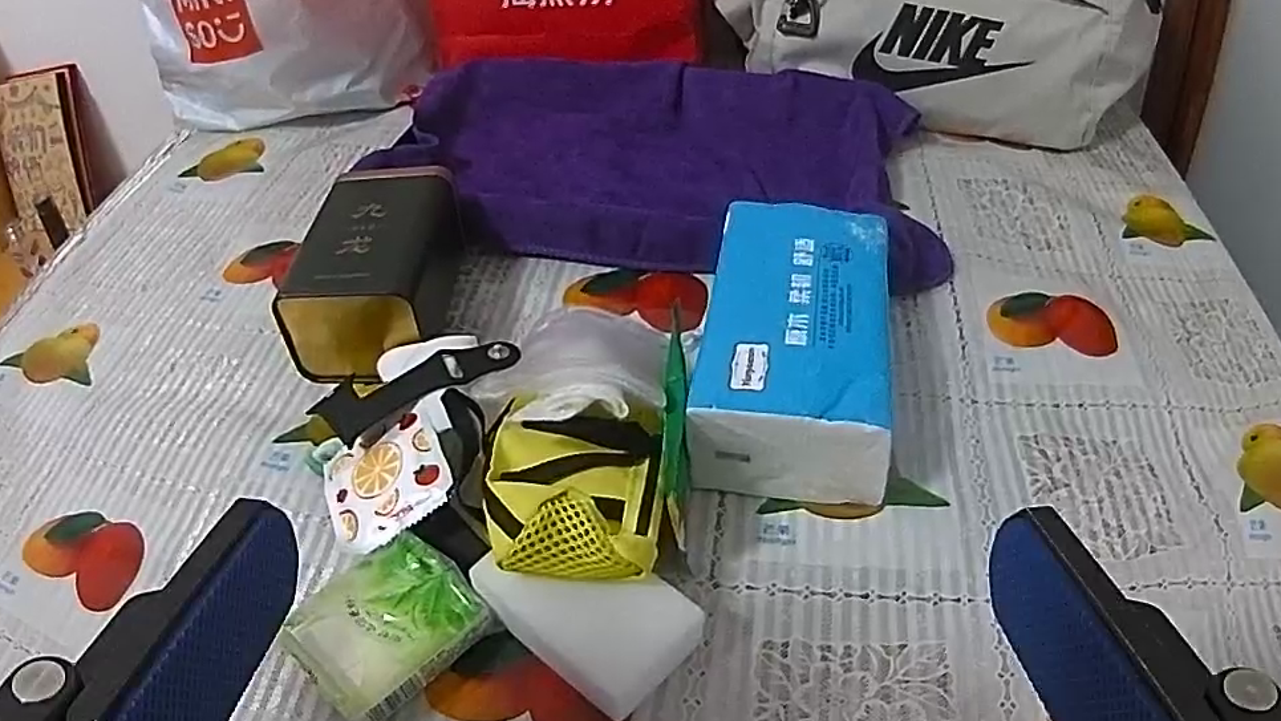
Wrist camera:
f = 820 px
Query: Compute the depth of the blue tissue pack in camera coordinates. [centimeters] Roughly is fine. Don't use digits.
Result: thirty-four centimetres
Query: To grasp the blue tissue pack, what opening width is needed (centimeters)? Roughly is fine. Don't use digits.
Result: eight centimetres
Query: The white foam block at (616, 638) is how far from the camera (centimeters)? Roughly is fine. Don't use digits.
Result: twenty-eight centimetres
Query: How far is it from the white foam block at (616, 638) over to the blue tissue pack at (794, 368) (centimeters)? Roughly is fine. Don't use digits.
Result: fourteen centimetres
